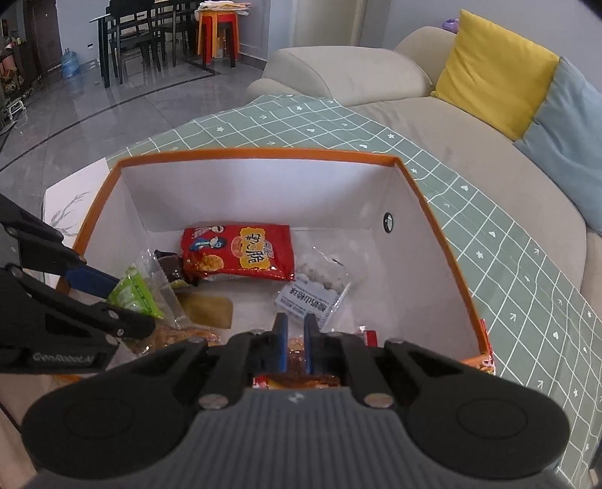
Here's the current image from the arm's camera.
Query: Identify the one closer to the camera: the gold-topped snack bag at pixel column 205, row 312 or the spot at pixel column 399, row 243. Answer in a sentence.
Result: That would be the gold-topped snack bag at pixel column 205, row 312.
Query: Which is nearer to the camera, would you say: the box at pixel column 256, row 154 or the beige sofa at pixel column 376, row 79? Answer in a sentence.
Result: It's the box.
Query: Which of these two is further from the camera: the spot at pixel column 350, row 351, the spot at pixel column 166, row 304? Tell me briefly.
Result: Looks like the spot at pixel column 166, row 304.
